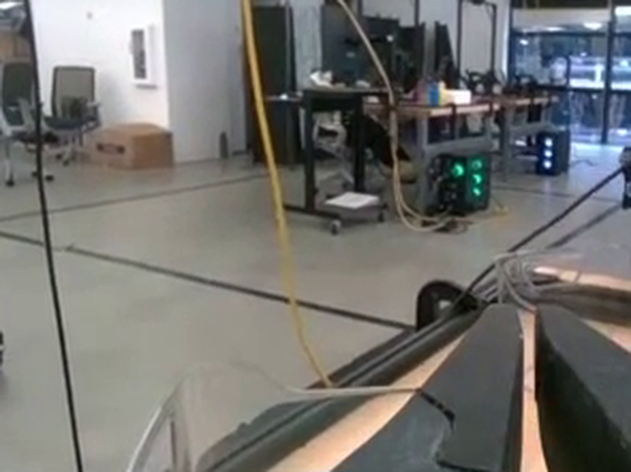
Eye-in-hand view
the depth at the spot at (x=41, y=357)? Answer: About 2.78 m
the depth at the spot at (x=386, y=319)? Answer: About 2.92 m
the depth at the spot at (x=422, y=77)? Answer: About 4.73 m
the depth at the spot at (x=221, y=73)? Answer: About 6.38 m
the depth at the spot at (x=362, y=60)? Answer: About 4.51 m
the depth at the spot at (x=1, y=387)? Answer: About 2.57 m
